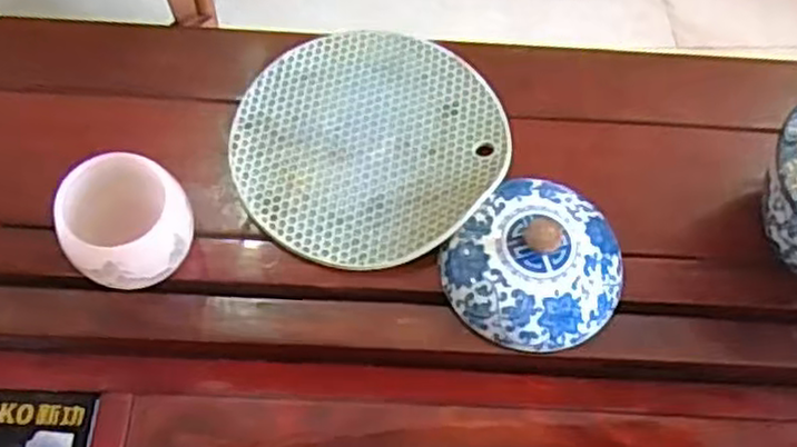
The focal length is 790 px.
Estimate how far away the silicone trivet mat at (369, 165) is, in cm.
46.2
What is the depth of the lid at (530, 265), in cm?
41.7
